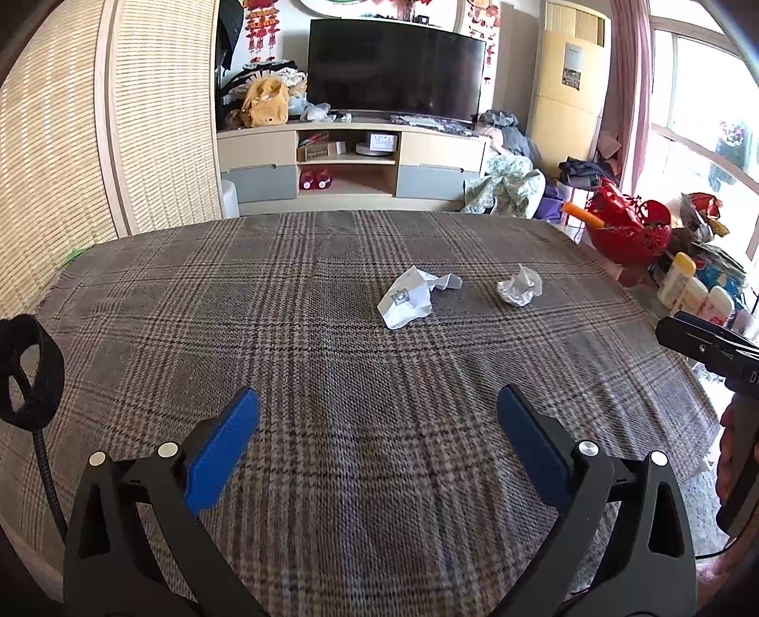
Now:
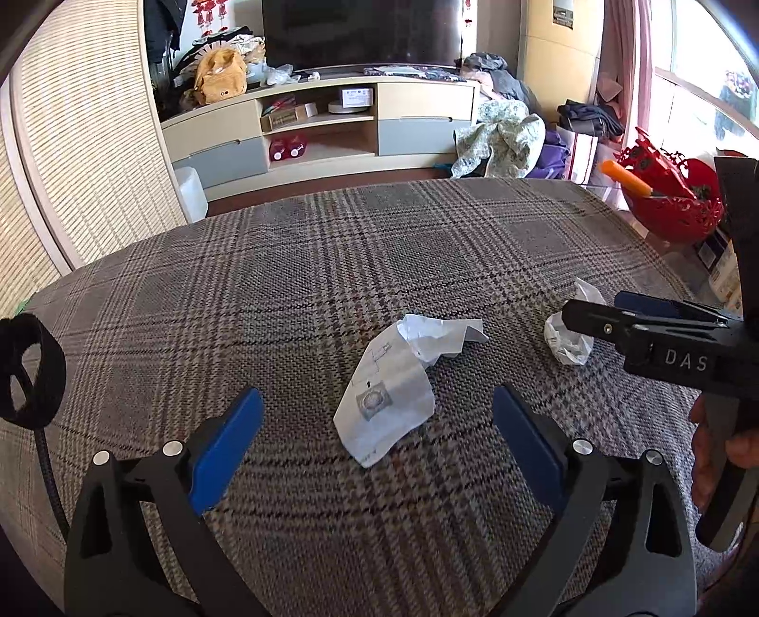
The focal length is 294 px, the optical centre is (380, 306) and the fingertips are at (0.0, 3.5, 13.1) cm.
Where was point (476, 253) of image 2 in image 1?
[461, 252]
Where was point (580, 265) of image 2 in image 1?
[533, 266]
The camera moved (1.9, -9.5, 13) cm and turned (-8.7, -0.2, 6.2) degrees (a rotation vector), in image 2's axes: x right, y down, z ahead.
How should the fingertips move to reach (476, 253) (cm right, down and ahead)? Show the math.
Same point in image 1: (461, 252)
Lens distortion: small
With the camera's turn undone = (461, 252) rotated by (8.7, 0.2, -6.2) degrees = (457, 195)
Shift in y = 195 - 253 = -58 px
Pixels from centre = 195 - 306 = -111 px
Depth = (focal length * move down - pixels from centre * move ahead) / shift = (294 * (-9.5) - (-111) * 13) / (-58) = (-2793 - (-1443)) / (-58) = -1350 / (-58) = 23.3 cm
Right of the camera ≈ 8.0 cm
Down from the camera ≈ -4.4 cm
Offset = (right, down, depth) - fingertips = (8.0, -4.4, 23.3) - (0.0, 3.5, 13.1) = (8.0, -7.9, 10.2) cm
Would the fingertips close on that exact spot? no
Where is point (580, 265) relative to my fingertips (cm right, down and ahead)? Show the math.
Same point in image 1: (533, 266)
Lens distortion: large, but it mostly cancels out here
With the camera's turn undone = (533, 266) rotated by (8.7, 0.2, -6.2) degrees = (532, 202)
Shift in y = 202 - 265 = -63 px
Pixels from centre = 202 - 306 = -104 px
Depth = (focal length * move down - pixels from centre * move ahead) / shift = (294 * (-9.5) - (-104) * 13) / (-63) = (-2793 - (-1352)) / (-63) = -1441 / (-63) = 22.9 cm
Right of the camera ≈ 19.0 cm
Down from the camera ≈ -3.9 cm
Offset = (right, down, depth) - fingertips = (19.0, -3.9, 22.9) - (0.0, 3.5, 13.1) = (19.0, -7.4, 9.8) cm
Would the fingertips close on that exact spot? no
